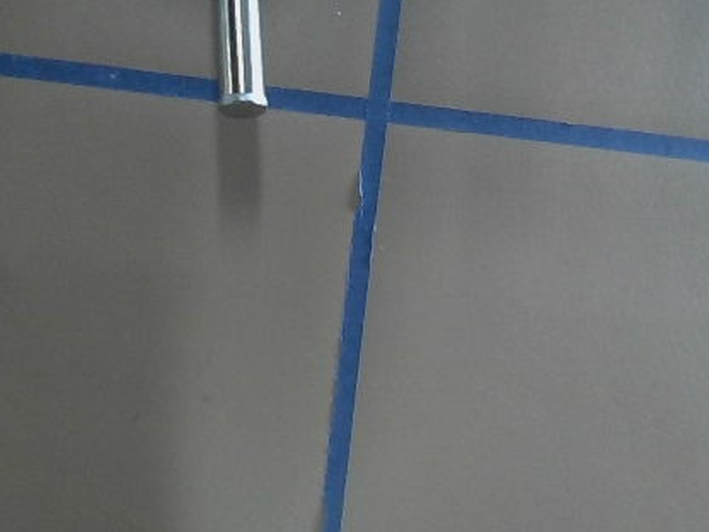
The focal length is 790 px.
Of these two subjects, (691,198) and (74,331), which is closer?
(74,331)

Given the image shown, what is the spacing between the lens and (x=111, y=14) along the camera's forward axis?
1.151 ft

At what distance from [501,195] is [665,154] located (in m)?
0.080

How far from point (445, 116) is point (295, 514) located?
194mm

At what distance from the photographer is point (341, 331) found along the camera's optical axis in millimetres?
358

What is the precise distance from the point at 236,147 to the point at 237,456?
0.139 metres

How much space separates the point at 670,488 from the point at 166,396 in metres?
0.239

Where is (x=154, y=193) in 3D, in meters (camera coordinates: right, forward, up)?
(-0.089, 0.351, 0.032)

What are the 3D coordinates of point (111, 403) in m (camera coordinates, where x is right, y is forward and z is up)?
(-0.108, 0.348, -0.061)

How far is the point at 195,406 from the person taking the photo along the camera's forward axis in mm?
351

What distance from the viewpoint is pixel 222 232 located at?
0.354 m

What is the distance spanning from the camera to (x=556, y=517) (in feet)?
1.198

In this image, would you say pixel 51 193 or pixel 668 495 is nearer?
pixel 51 193

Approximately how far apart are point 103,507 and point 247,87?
196mm

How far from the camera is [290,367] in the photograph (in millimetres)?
356

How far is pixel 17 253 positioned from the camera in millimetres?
346

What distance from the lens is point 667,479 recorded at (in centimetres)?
37.0

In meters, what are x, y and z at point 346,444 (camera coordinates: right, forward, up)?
(-0.004, 0.357, -0.082)

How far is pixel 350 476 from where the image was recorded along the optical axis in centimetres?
35.7

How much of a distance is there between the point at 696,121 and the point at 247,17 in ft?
0.705

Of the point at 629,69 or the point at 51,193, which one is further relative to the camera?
the point at 629,69
